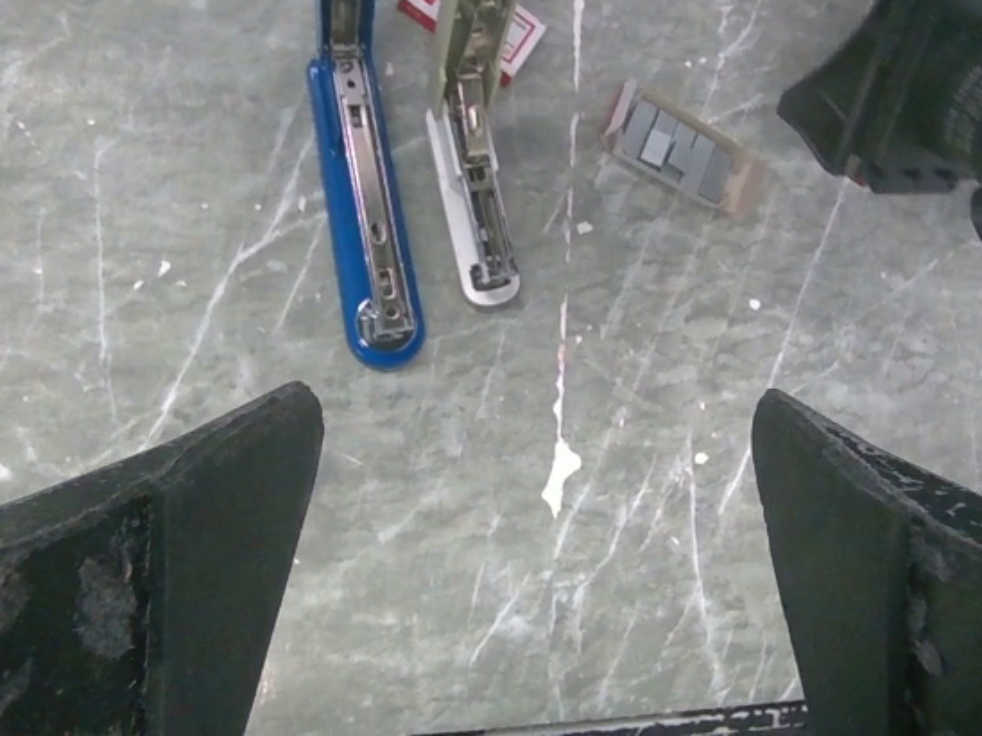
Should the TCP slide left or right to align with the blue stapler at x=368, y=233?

Left

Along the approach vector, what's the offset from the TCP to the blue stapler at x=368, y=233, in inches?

6.6 inches

